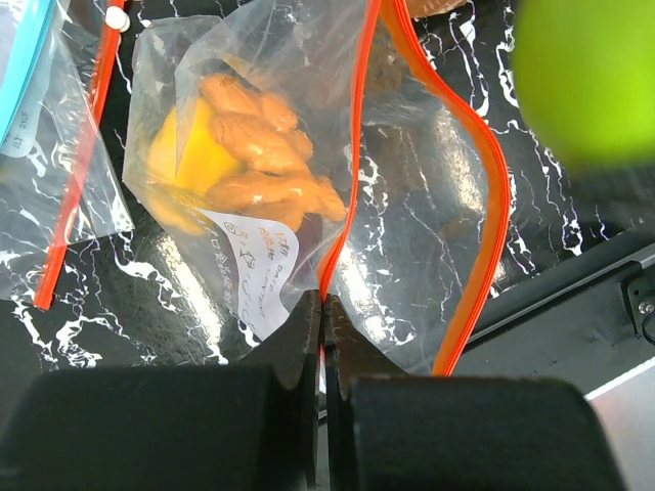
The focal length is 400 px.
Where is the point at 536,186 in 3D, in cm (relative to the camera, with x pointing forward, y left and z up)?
(40.5, -21.2, 6.4)

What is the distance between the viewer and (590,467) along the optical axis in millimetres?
31

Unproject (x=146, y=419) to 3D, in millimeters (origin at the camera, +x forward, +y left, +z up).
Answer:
(32, 15, -14)

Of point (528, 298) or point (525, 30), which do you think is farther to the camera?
point (528, 298)

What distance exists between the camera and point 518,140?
393 millimetres

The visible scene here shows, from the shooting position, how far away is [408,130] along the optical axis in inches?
14.59

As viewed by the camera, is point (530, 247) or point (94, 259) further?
point (530, 247)

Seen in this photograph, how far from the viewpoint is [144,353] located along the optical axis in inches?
14.01

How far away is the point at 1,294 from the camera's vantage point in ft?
1.069

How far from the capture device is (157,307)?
1.155 ft

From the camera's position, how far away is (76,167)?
0.321m

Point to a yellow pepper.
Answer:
(192, 164)

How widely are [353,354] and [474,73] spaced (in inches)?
14.42

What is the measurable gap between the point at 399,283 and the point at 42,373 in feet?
1.083

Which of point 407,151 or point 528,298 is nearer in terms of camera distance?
point 407,151

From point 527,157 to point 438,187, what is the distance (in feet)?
0.328

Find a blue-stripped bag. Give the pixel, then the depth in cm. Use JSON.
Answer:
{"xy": [26, 61], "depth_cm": 28.3}

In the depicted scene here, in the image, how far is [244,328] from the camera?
0.370 m

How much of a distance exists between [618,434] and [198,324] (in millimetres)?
508
